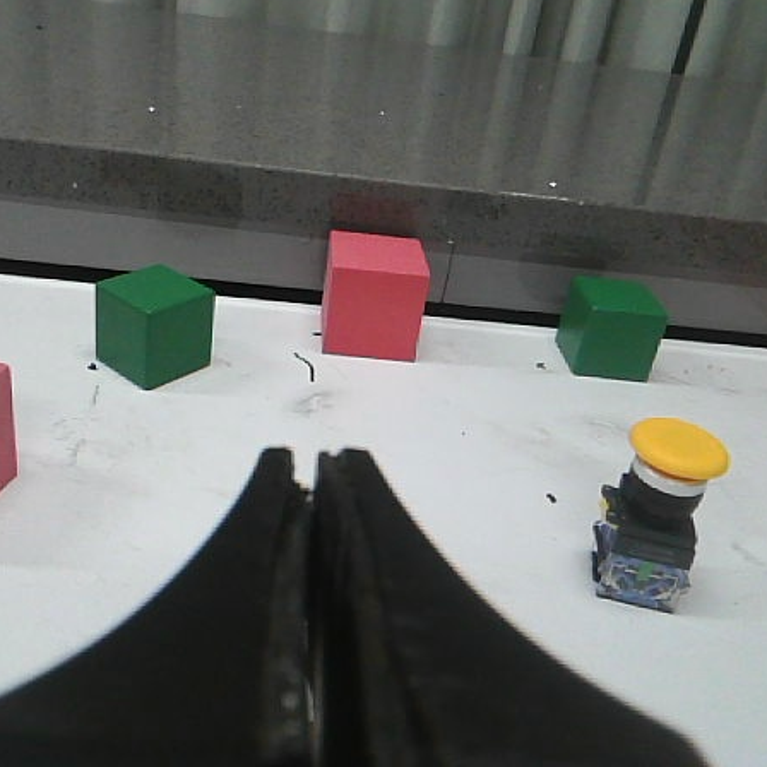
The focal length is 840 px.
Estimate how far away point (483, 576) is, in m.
0.364
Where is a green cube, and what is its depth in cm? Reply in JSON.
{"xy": [154, 314], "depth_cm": 44.5}
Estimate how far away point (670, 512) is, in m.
0.339
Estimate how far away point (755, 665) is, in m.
0.336
